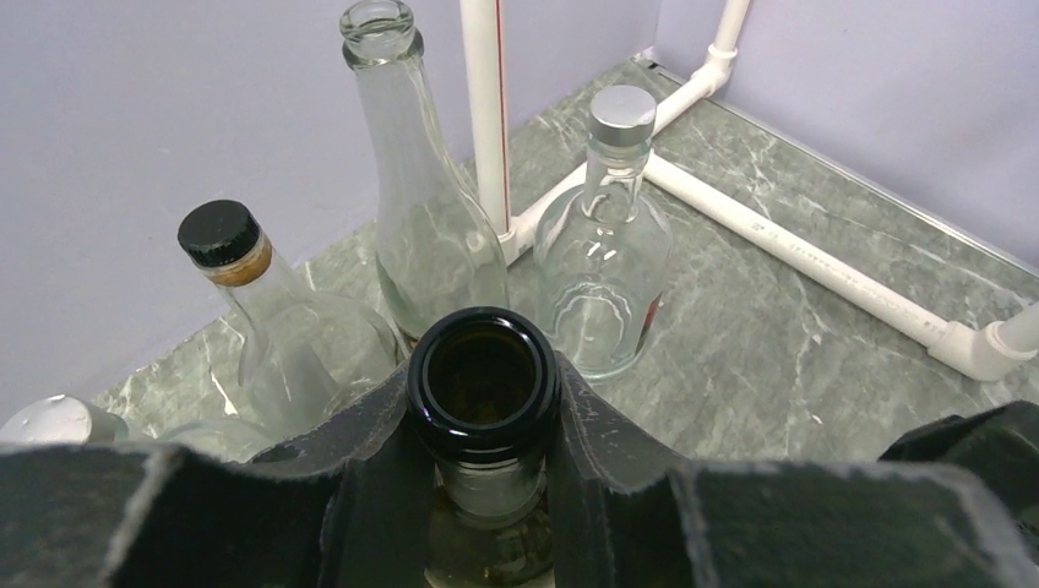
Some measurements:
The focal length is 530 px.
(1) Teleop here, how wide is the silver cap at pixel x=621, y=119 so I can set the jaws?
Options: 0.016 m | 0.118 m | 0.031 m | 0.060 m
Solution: 0.031 m
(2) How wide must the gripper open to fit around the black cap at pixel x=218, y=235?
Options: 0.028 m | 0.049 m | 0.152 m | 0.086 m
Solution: 0.028 m
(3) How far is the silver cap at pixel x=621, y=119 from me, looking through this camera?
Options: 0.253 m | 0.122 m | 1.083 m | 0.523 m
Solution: 0.253 m
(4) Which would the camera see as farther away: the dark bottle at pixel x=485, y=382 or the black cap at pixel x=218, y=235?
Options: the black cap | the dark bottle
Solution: the black cap
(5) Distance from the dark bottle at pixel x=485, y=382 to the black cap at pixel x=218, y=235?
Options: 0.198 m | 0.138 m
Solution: 0.138 m
